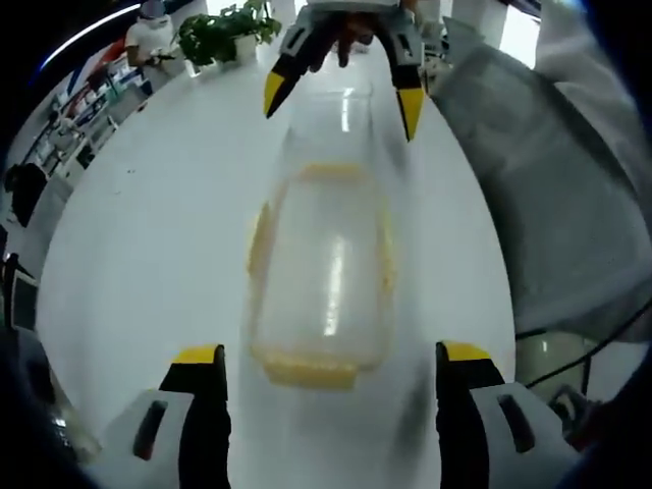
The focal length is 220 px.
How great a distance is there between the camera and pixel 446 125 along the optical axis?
269 mm

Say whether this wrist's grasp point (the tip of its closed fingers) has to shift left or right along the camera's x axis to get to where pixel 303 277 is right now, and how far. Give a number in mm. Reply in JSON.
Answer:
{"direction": "left", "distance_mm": 20}

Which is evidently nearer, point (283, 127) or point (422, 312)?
point (422, 312)

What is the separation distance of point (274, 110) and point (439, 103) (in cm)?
32.7

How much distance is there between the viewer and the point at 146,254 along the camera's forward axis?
7.22 inches

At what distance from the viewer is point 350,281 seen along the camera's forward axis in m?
0.166

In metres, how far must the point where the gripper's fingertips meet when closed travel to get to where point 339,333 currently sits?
0.029

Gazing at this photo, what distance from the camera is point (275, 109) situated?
183 mm

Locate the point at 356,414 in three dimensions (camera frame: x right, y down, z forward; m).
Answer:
(0.017, 0.121, 0.120)

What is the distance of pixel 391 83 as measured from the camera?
34.7 cm

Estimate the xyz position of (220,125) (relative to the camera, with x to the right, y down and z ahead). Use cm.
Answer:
(-18.7, -20.0, 28.9)

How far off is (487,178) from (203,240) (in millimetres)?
350

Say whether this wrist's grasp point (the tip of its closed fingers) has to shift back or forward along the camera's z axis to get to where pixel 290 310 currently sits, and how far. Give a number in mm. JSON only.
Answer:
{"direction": "forward", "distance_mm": 33}

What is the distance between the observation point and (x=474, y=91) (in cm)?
23.4

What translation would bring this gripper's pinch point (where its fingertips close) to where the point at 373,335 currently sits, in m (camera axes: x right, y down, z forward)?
(0.033, 0.016, 0.022)

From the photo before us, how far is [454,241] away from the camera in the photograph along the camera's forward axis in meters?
0.179

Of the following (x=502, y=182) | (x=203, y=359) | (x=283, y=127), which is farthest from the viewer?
(x=283, y=127)

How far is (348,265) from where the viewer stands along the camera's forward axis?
0.565ft

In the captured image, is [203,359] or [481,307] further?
[481,307]

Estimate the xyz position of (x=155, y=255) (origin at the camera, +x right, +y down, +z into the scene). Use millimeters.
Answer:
(-197, 12, 182)

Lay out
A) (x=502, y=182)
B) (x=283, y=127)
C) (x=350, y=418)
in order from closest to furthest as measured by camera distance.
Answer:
(x=350, y=418), (x=502, y=182), (x=283, y=127)

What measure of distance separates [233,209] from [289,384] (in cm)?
17.0

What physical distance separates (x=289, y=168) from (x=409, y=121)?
134mm

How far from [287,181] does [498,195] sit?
25.4 cm

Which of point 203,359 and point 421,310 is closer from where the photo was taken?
point 203,359

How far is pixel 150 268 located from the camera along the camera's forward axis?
0.175 m
